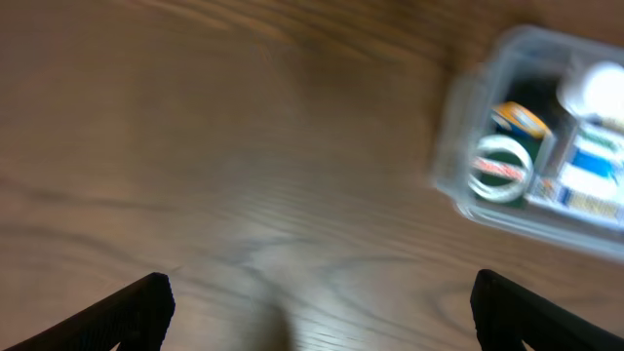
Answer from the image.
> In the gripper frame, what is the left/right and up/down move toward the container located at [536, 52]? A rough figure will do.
right: 15cm; up: 5cm
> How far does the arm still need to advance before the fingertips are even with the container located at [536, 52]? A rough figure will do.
16cm
